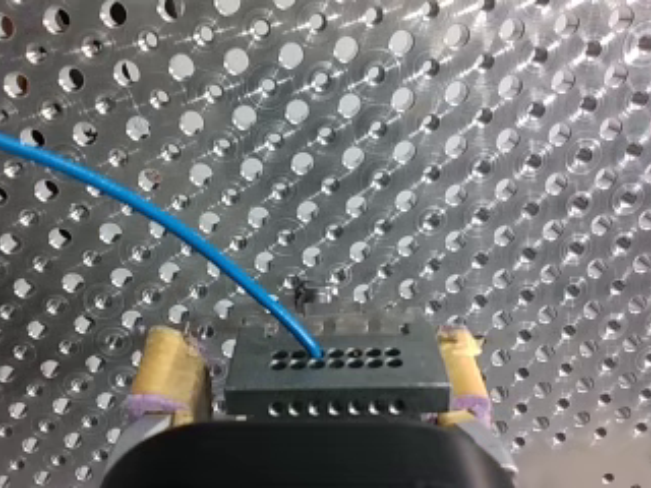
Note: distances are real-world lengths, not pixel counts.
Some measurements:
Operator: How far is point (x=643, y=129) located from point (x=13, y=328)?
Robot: 0.289 m.
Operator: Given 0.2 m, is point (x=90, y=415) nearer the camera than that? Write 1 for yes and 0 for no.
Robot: 0
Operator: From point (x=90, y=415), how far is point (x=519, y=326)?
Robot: 0.214 m.
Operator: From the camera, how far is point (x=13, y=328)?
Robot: 0.275 m.
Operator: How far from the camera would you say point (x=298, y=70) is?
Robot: 0.243 m.
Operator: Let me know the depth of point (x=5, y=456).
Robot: 0.295 m.
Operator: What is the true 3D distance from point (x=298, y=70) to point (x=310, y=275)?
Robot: 0.090 m.
